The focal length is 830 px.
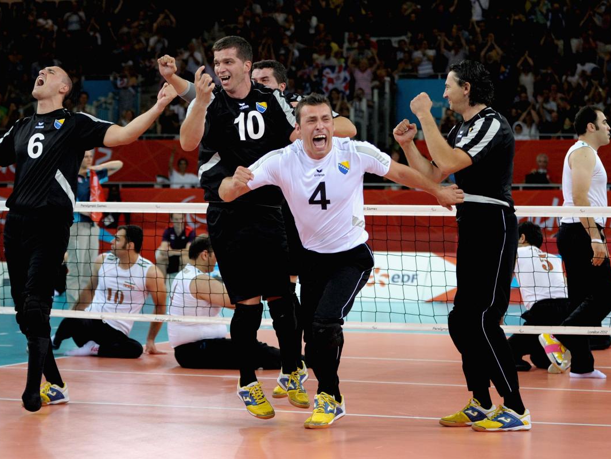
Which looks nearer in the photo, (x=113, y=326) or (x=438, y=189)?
(x=438, y=189)

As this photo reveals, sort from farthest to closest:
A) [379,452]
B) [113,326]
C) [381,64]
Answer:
[381,64]
[113,326]
[379,452]

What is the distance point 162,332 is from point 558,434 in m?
6.45

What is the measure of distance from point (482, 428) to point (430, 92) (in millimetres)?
13374

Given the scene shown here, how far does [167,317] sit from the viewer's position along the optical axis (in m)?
7.73

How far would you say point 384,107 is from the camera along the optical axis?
16.8 m

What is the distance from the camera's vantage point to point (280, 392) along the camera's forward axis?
6.01m

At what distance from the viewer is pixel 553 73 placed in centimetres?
1760

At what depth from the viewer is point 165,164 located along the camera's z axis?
1636cm

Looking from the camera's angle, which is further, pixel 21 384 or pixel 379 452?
pixel 21 384

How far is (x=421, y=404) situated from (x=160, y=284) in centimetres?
360

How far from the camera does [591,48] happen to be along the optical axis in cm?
1791

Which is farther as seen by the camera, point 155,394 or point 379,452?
point 155,394

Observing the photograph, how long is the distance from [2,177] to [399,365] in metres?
11.7

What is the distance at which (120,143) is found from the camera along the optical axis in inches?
224

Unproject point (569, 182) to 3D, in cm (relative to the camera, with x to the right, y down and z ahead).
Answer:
(235, -42, 740)

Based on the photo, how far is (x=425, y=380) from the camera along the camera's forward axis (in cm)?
722

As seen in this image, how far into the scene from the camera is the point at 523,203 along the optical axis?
14.5 meters

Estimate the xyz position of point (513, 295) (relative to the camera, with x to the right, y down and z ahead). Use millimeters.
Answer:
(3186, 1012, 12725)

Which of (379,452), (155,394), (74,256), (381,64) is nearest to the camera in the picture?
(379,452)

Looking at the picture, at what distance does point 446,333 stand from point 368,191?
5.17m

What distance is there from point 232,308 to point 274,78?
223 cm

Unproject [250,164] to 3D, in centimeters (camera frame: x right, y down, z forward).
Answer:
(-37, -44, 559)
